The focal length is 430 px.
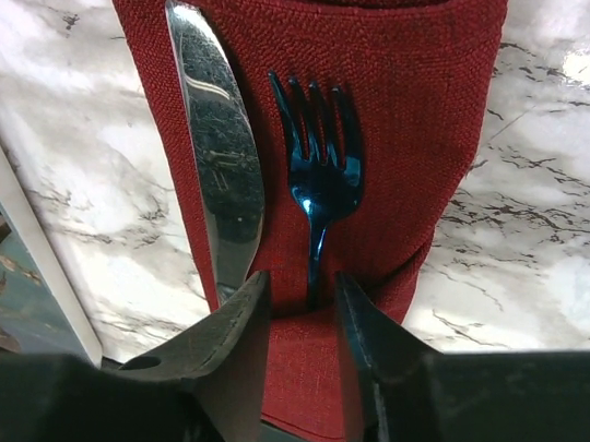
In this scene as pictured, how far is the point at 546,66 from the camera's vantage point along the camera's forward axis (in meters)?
0.099

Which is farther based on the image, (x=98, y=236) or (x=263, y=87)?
(x=98, y=236)

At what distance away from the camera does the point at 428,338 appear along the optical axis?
0.188m

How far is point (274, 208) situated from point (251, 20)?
0.203 feet

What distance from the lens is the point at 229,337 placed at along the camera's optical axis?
9.0 centimetres

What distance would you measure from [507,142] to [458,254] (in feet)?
0.157

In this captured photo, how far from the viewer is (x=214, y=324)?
99 millimetres

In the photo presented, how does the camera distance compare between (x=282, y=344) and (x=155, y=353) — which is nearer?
(x=155, y=353)

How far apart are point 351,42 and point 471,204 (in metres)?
0.073

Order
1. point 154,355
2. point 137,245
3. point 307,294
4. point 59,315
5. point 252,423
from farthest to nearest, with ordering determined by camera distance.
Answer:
point 59,315, point 137,245, point 307,294, point 252,423, point 154,355

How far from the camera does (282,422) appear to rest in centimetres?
24.6

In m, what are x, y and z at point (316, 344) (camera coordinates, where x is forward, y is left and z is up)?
(0.170, -0.009, -0.049)

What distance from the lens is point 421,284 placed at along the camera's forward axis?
16.6 centimetres

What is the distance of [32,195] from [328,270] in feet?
0.547

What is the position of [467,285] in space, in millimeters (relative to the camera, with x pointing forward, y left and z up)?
(157, -65, -24)

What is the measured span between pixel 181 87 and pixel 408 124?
6.0 centimetres

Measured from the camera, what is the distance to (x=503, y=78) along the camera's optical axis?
0.104 m

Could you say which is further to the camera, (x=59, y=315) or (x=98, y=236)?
(x=59, y=315)

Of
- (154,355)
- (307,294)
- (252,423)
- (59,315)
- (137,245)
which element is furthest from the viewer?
(59,315)

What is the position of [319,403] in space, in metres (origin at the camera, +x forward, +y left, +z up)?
(0.211, -0.012, -0.090)

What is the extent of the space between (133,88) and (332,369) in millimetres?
135

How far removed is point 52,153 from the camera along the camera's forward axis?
0.637 feet

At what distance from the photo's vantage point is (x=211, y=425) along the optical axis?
0.068 meters
